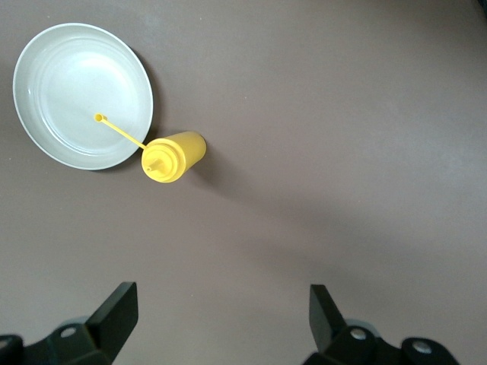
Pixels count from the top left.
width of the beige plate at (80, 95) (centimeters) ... 20
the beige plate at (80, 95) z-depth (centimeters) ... 43
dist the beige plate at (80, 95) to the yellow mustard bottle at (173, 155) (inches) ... 9
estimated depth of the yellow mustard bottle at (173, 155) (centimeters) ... 30
